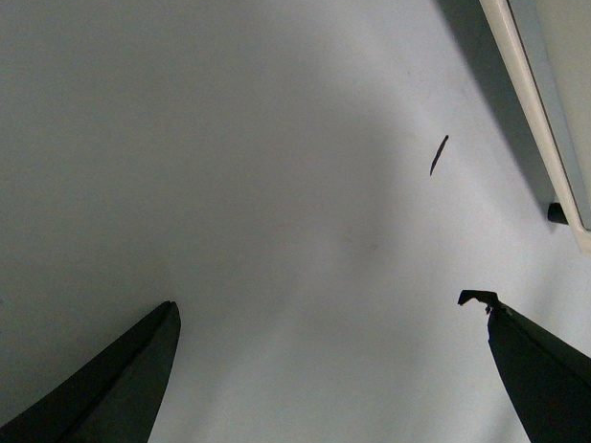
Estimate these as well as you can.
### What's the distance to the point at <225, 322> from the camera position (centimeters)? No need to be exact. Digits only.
11

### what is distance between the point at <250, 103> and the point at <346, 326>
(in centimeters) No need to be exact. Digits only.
9

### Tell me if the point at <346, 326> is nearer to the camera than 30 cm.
yes

